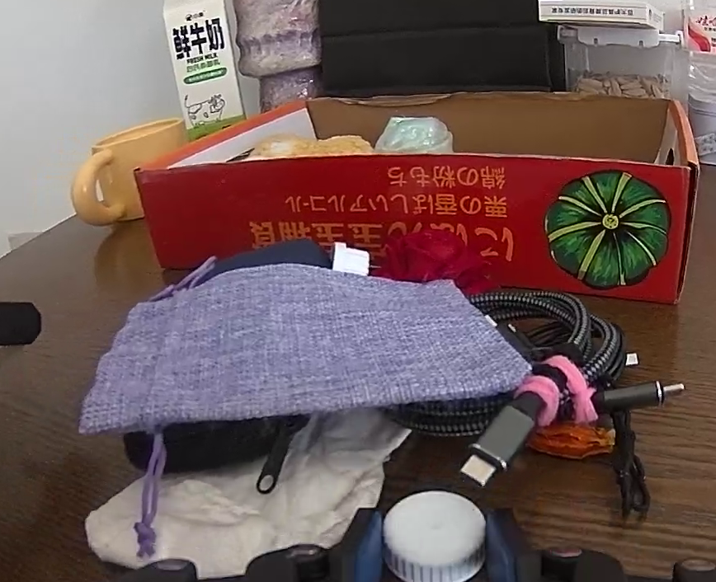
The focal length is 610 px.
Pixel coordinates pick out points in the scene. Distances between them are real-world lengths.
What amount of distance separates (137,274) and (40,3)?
0.903m

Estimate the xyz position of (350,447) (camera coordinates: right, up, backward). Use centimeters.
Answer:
(-0.3, -5.1, -19.7)

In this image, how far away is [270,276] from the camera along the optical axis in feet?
0.804

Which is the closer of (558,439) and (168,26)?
(558,439)

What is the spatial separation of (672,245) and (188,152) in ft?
1.058

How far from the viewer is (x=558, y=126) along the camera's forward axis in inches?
18.45

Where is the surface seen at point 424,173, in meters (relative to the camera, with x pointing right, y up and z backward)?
(0.031, 0.058, -0.296)

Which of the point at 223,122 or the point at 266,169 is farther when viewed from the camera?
the point at 223,122

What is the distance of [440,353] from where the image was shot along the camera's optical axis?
194mm

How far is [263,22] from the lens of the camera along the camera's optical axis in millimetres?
666

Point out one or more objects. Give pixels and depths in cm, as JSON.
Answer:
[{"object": "purple pouch", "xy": [302, 354], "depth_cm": 19.9}, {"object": "white ribbed cap", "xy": [434, 543], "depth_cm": 12.7}, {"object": "white cloth", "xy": [236, 510], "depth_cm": 17.0}]

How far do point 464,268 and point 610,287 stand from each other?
0.076m

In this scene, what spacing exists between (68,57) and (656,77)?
0.968 m

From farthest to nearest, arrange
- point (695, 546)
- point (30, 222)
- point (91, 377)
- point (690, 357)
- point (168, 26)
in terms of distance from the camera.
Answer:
point (30, 222), point (168, 26), point (91, 377), point (690, 357), point (695, 546)

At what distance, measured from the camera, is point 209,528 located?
166 millimetres

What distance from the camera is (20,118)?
1115mm

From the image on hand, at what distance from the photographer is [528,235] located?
28.8cm

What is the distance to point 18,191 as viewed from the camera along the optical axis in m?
1.214
